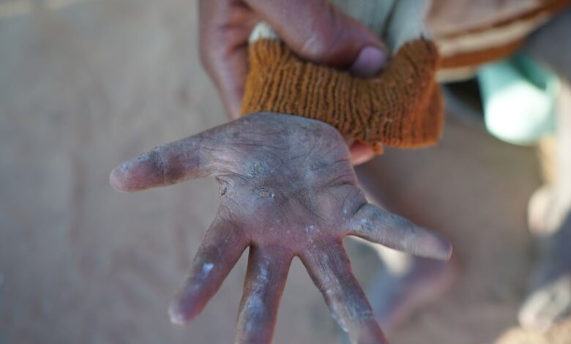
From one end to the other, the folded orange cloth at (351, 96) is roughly 4 in.
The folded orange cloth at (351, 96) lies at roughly 13 in from the camera.
